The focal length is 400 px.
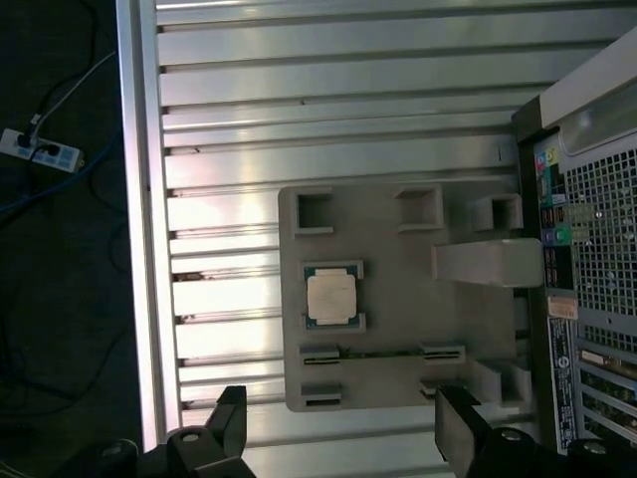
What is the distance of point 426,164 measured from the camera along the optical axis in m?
0.377

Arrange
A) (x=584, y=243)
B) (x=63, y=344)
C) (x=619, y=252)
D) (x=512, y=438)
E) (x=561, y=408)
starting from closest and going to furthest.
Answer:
(x=512, y=438)
(x=619, y=252)
(x=584, y=243)
(x=561, y=408)
(x=63, y=344)

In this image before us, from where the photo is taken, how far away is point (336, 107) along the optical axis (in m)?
0.377

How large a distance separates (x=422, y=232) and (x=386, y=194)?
0.159 feet

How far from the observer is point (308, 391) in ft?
1.138

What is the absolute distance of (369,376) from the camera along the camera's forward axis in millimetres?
363

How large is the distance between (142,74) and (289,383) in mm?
326

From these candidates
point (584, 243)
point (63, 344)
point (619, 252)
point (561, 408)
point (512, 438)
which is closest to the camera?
point (512, 438)

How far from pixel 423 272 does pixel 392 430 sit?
0.497 feet

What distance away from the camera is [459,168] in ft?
1.239

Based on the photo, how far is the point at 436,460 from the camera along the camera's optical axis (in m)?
0.368

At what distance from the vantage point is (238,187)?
1.222 ft

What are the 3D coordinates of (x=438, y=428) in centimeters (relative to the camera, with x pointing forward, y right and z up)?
(13.7, 4.2, -6.4)

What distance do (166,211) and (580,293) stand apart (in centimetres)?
36.5

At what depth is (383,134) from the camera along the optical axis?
0.378m

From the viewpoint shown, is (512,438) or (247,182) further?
(247,182)

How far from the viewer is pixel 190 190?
372 millimetres

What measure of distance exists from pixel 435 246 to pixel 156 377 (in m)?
0.286

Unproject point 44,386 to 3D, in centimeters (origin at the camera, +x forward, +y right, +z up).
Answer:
(116.0, -81.2, -42.3)

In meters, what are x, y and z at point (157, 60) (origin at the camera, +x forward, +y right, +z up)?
(0.376, -0.153, 0.177)

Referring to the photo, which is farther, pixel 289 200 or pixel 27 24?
pixel 27 24

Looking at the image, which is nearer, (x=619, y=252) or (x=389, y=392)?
(x=619, y=252)

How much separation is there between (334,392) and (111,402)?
1.085 metres
